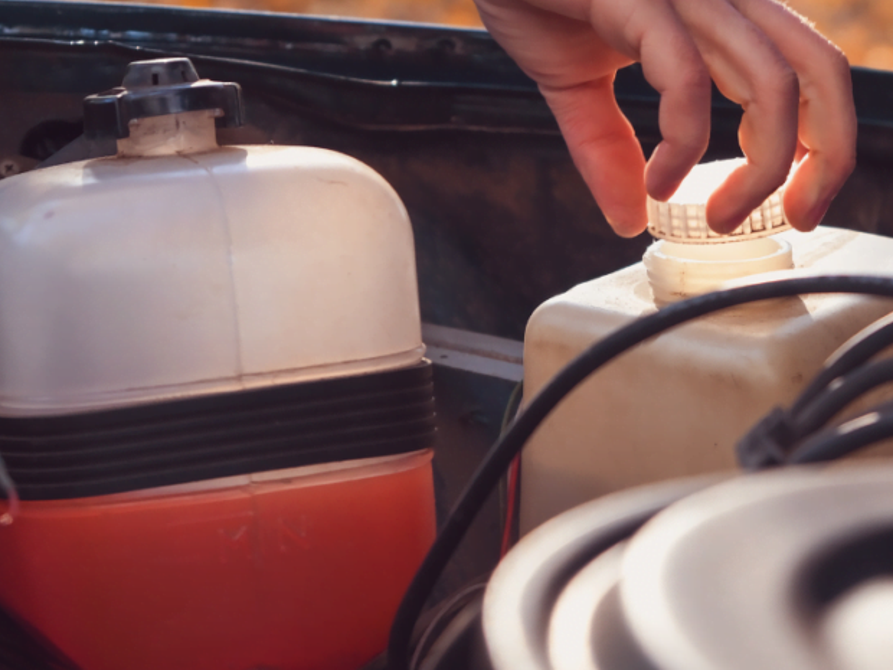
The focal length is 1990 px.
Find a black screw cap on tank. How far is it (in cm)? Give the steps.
Position in the image: (160, 98)
Edges: (85, 107), (239, 90)
Size in the image = sqrt((239 - 85)^2 + (107 - 90)^2) = 155 px
Real size: about 6.4 cm
Distance from the camera = focal length * real size / size in the image = 1990 * 6.4 / 155 = 82.2 cm
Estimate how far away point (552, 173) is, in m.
1.111
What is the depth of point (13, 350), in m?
0.770
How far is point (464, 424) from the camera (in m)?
0.950
